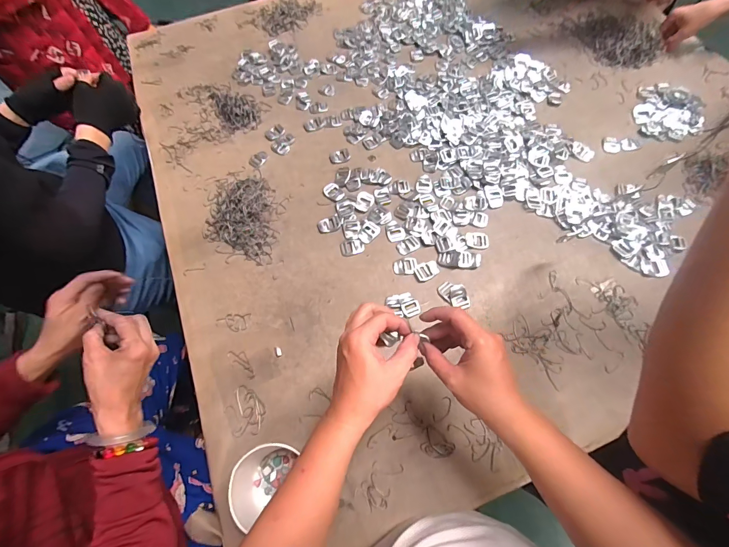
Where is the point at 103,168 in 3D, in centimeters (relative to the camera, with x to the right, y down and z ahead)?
(-43.7, -17.6, 58.2)

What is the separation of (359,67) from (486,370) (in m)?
0.738

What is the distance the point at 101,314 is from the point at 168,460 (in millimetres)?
296

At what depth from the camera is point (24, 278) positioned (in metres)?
0.534

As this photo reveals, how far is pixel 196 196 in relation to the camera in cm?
66.0

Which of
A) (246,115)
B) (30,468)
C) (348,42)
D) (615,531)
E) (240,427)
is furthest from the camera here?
(348,42)

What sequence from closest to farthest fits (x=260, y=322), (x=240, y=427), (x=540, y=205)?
1. (x=240, y=427)
2. (x=260, y=322)
3. (x=540, y=205)

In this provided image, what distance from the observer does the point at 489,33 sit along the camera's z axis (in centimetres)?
80.4

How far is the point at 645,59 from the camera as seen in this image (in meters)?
0.747

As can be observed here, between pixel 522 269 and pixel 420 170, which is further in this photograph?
pixel 420 170

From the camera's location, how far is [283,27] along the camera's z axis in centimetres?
85.7

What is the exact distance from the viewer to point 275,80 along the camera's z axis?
0.782 meters

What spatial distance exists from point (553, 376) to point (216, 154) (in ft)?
2.359

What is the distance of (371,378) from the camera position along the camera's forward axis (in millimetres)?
324

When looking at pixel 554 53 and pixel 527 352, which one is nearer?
pixel 527 352

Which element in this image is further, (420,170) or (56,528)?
(420,170)

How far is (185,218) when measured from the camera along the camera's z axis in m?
0.642

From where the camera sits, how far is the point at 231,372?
1.711 ft

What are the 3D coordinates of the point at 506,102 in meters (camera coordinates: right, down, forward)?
(0.291, -0.352, 0.716)

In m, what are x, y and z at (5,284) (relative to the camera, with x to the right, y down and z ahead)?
(-0.536, 0.017, 0.520)

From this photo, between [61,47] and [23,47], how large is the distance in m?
0.069

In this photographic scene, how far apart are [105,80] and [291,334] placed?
55.7 cm

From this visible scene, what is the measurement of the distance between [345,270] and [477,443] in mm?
320
